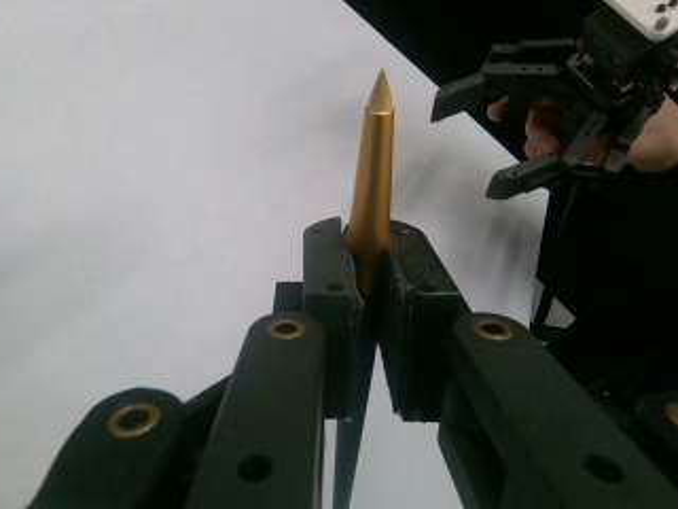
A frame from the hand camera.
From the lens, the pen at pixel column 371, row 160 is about 9.1 centimeters away.
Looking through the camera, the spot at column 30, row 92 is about 22.2 centimeters away.
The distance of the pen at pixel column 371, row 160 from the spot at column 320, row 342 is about 3.9 centimeters.
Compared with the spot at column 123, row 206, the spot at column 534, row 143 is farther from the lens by 13.1 centimeters.
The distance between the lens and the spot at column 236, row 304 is 22.7 centimeters.
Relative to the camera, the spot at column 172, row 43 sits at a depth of 30.5 centimeters.
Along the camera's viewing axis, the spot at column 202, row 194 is 25.2 centimeters out.
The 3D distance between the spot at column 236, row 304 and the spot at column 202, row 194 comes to 6.8 centimeters.
